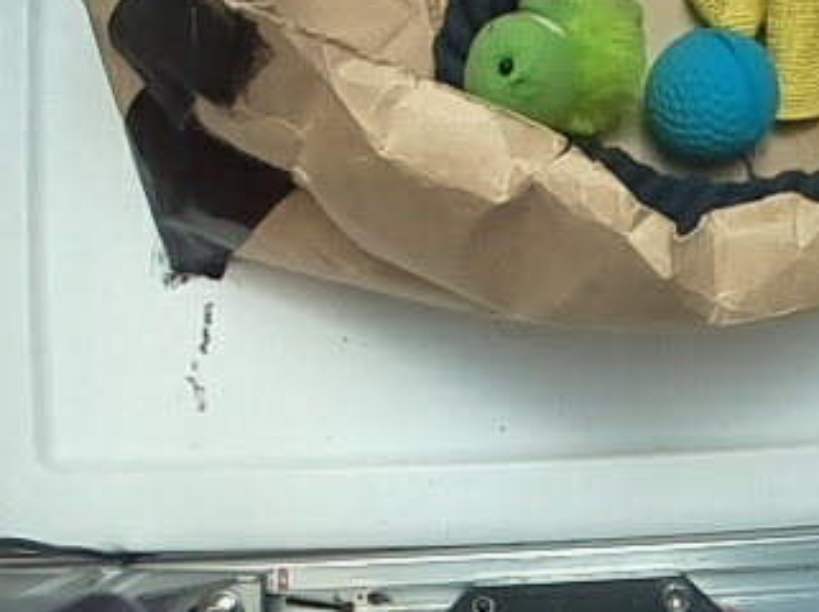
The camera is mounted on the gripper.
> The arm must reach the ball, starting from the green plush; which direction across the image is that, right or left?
Right
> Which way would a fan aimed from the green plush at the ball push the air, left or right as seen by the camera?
Right
